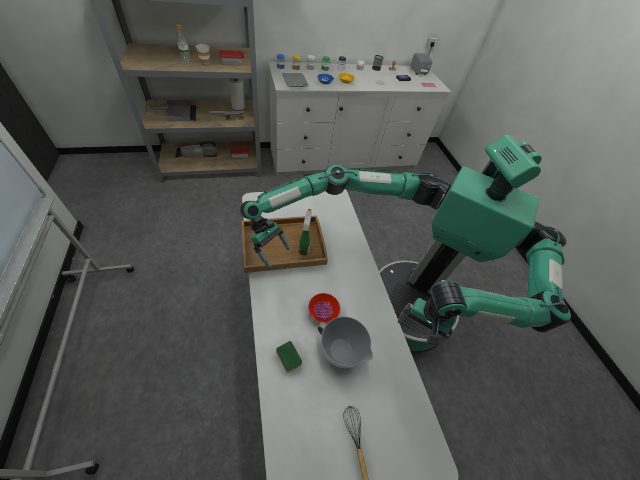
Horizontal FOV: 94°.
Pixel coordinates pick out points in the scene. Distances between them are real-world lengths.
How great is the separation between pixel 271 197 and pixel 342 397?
771mm

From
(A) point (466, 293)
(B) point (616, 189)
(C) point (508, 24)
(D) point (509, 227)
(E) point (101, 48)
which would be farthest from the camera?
(C) point (508, 24)

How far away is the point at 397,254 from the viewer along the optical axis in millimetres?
2480

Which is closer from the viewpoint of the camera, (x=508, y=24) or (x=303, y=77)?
(x=303, y=77)

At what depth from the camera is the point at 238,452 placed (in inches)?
60.87

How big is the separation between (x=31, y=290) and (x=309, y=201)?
1668mm

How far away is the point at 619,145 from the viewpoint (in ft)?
6.152

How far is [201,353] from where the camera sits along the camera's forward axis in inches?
71.90

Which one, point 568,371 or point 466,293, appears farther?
point 568,371

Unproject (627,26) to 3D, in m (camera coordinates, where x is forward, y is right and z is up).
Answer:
(1.779, 1.821, 1.264)

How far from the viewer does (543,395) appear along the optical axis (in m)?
1.900

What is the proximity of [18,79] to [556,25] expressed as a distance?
399.4 centimetres

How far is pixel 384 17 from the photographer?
97.47 inches

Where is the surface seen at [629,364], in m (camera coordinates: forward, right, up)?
(1.941, 2.000, -0.805)

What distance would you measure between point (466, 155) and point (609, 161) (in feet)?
4.357

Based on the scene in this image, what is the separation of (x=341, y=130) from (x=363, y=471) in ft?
7.900

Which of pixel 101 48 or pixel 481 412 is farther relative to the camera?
pixel 101 48

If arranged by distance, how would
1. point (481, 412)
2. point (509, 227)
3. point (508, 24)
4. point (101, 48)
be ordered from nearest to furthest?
point (509, 227)
point (481, 412)
point (101, 48)
point (508, 24)

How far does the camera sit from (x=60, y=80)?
2329 mm

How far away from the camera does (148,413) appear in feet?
5.272

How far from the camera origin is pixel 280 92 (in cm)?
225.5

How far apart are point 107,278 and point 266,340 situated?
1.539m

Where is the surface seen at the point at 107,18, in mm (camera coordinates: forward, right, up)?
(2106, -1490, 1553)
